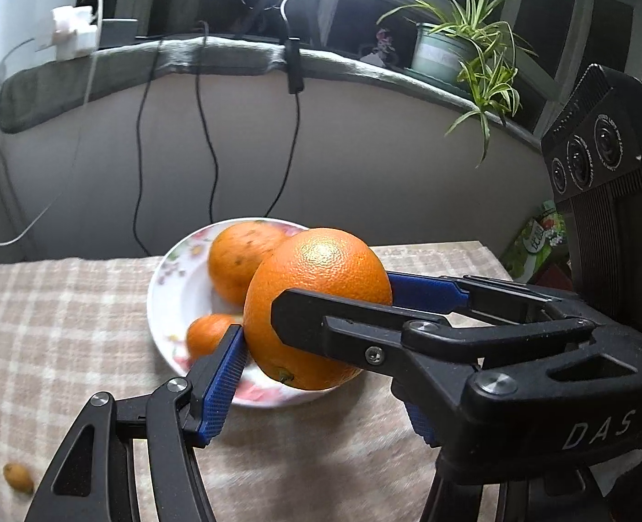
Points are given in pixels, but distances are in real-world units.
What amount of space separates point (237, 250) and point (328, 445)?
0.494ft

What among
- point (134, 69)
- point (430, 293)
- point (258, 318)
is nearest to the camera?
point (258, 318)

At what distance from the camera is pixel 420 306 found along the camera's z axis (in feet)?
0.459

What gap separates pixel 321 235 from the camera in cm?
11.4

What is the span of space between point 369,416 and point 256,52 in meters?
0.372

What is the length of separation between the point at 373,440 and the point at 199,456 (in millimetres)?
120

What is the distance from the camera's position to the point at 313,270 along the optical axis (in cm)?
10.0

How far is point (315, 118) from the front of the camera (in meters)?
0.328

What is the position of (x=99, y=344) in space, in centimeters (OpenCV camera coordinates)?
(-17.5, 6.7, 16.5)

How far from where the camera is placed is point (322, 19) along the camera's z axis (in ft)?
2.406

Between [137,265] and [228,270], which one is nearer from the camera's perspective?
[228,270]

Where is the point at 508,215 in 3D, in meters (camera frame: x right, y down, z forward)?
(0.473, -0.111, 0.589)

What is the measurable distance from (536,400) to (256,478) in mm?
174

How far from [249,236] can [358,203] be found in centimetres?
28.0

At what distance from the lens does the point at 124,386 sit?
151mm

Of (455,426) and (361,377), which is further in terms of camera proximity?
(361,377)

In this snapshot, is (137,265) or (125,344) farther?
(137,265)

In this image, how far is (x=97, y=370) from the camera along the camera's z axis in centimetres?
15.0

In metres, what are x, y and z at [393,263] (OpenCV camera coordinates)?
(0.083, 0.003, 0.318)

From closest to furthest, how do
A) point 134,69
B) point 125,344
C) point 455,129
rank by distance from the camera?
point 125,344 → point 134,69 → point 455,129

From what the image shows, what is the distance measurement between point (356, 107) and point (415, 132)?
0.107 m

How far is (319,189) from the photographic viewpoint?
1.340 ft

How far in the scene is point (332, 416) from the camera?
0.180 meters
